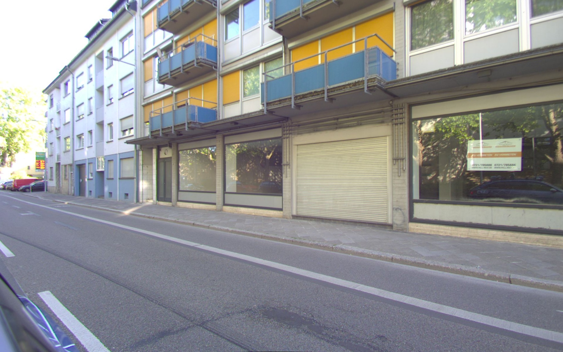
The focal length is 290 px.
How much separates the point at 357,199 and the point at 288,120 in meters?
3.68

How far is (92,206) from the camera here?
59.2 feet

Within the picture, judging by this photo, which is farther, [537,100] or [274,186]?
[274,186]

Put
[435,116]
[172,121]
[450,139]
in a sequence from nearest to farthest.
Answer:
[435,116], [450,139], [172,121]

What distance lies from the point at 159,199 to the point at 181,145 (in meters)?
3.68

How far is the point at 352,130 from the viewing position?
8941 millimetres

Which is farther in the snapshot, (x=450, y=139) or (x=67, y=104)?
(x=67, y=104)

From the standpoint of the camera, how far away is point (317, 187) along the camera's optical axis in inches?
385

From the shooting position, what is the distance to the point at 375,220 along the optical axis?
8.50 m

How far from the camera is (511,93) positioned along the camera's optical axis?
6.40 metres

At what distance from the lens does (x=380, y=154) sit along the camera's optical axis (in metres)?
8.35

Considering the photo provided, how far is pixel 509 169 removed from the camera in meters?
6.50

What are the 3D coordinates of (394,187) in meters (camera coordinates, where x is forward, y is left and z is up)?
(8.01, -3.22, -0.33)

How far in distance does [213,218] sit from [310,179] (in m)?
4.10

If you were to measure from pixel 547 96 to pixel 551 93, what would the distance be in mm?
89

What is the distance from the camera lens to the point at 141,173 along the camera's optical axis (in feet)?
60.5

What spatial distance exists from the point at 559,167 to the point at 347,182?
14.9 meters

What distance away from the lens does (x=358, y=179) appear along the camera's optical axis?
881 centimetres

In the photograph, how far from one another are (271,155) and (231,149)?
324 inches

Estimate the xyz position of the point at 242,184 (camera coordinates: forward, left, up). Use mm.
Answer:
(19273, 2262, -638)

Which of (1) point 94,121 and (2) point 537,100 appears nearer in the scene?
(2) point 537,100

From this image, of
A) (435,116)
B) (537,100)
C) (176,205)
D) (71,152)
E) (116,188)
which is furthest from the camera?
(71,152)

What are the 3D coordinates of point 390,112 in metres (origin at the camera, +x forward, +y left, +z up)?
(8.19, -3.18, 1.71)
